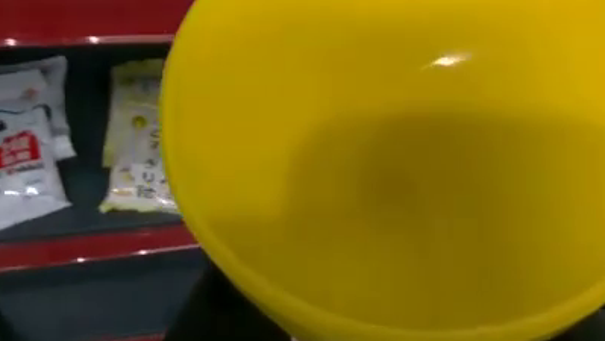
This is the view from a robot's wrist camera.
Prompt: What's the depth of the spot at pixel <58, 164> in this frame?
(a) 130.0 cm (b) 223.9 cm (c) 75.5 cm (d) 385.4 cm
Response: (c)

Prompt: distance camera the spot at pixel <76, 278>
(a) 54.4 cm (b) 105.8 cm (c) 28.0 cm (d) 205.7 cm
Response: (b)

Prompt: Quick check: how far is the spot at pixel <76, 278> from the spot at pixel <131, 79>?
(a) 27.3 cm (b) 80.3 cm (c) 137.7 cm (d) 46.9 cm
Response: (d)

Prompt: Find the distance between the spot at pixel <26, 0> and the spot at pixel <37, 128>.
(a) 21.4 cm (b) 41.5 cm (c) 5.7 cm (d) 11.0 cm
Response: (b)

